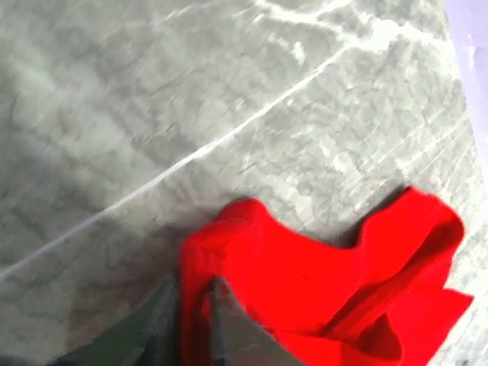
the red cloth near (x=363, y=307) along-axis offset from the gripper tips: 5 centimetres.
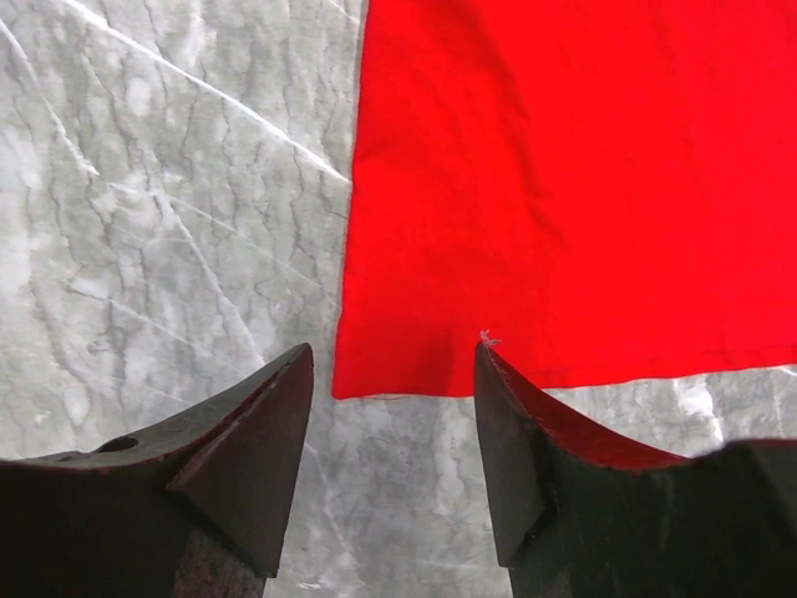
the red cloth near (x=577, y=165) along-axis offset from the gripper tips: 6 centimetres.
